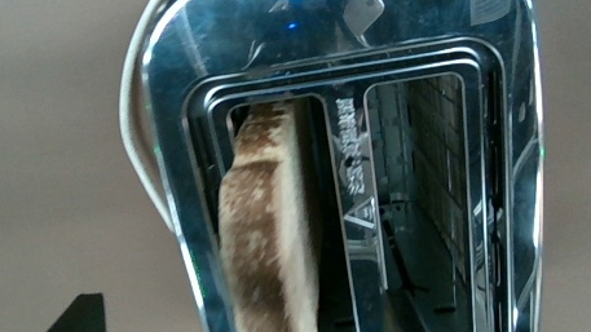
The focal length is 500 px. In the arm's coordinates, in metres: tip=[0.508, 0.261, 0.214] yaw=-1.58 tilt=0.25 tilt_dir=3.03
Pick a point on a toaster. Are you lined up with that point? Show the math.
Toaster: at (396, 25)
Going straight down, the gripper lands at: (246, 304)
Gap right in the picture ~ 0.053 m
Gap up in the picture ~ 0.083 m
Picture right, in the arm's axes = (cos(yaw), sin(yaw)) = (cos(-1.58), sin(-1.58)) = (-0.009, -1.000)
Picture up, in the arm's axes = (-sin(yaw), cos(yaw)) = (1.000, -0.009)
Move = gap right * picture right + gap up * picture up = 0.053 * (-0.009, -1.000) + 0.083 * (1.000, -0.009) = (0.083, -0.054) m
New position = tip + move = (0.508, 0.261) + (0.083, -0.054) = (0.591, 0.207) m
Distance to move = sqrt(0.083**2 + (-0.054)**2) = 0.099 m
Lined up (within 0.02 m)? 0.099 >= 0.02, so no
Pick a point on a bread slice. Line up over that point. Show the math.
Bread slice: at (267, 229)
Going straight down, the gripper lands at: (246, 304)
Gap right in the picture ~ 0.008 m
Gap up in the picture ~ 0.025 m
Picture right, in the arm's axes = (cos(yaw), sin(yaw)) = (cos(-1.58), sin(-1.58)) = (-0.009, -1.000)
Picture up, in the arm's axes = (-sin(yaw), cos(yaw)) = (1.000, -0.009)
Move = gap right * picture right + gap up * picture up = 0.008 * (-0.009, -1.000) + 0.025 * (1.000, -0.009) = (0.025, -0.008) m
New position = tip + move = (0.508, 0.261) + (0.025, -0.008) = (0.533, 0.253) m
Distance to move = sqrt(0.025**2 + (-0.008)**2) = 0.026 m
Already lined up (within 0.02 m)? 0.026 >= 0.02, so no
